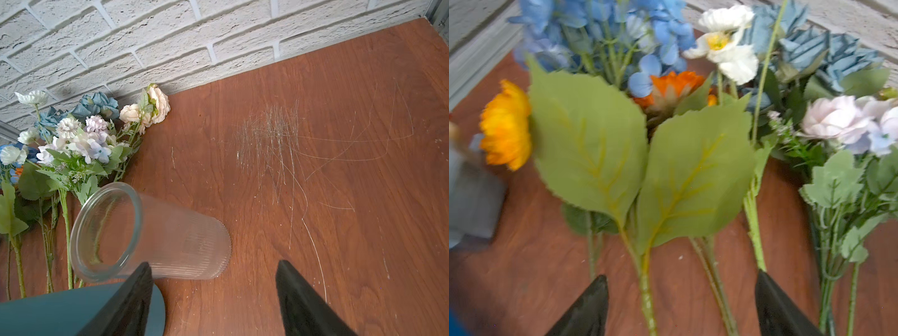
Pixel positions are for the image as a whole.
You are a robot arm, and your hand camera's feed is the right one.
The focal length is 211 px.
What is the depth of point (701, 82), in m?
0.209
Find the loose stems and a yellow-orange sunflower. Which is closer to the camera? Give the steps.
Loose stems: pixel (646, 292), depth ≈ 17.2 cm
Yellow-orange sunflower: pixel (505, 124), depth ≈ 14.7 cm
Comparison: 14.7 < 17.2
Answer: yellow-orange sunflower
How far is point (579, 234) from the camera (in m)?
0.205
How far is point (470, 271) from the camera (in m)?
0.177
